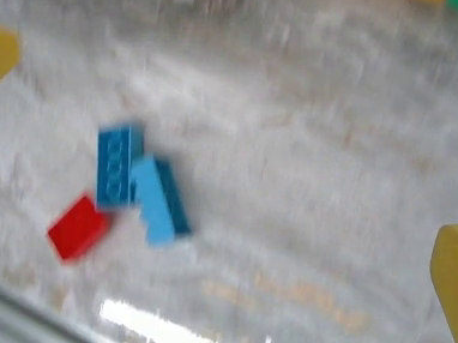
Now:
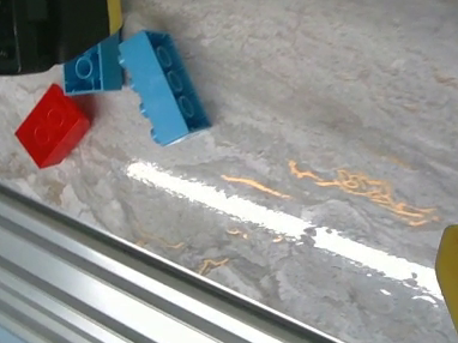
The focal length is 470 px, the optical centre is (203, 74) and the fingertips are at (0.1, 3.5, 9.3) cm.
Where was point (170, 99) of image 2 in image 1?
[165, 211]
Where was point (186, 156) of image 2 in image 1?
[173, 267]
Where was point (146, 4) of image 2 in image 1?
[153, 145]
